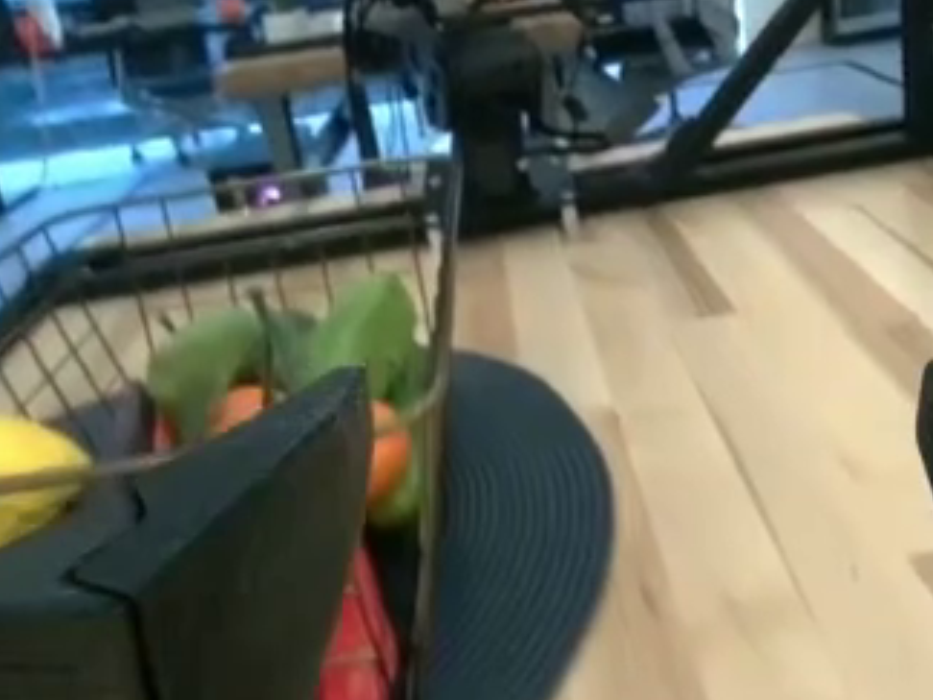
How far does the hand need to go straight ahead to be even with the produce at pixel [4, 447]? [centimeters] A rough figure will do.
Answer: roughly 20 cm
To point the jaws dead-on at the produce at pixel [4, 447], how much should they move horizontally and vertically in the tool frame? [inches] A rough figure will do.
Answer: left: 8 in / down: 5 in
